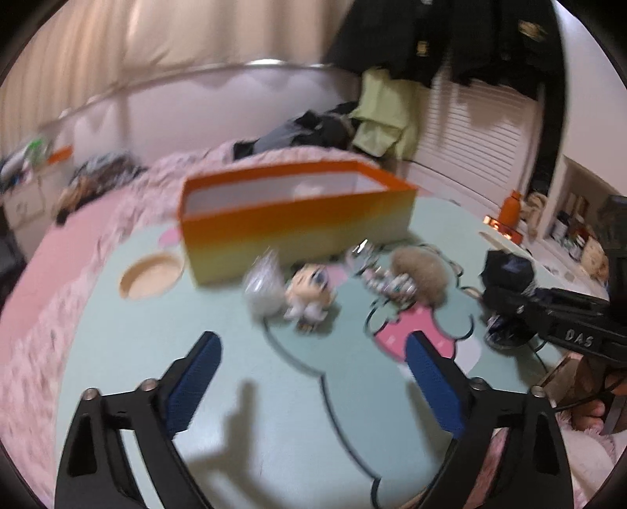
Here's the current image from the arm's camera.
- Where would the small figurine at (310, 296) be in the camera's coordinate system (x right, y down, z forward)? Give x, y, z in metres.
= -0.002, 0.018, 0.152
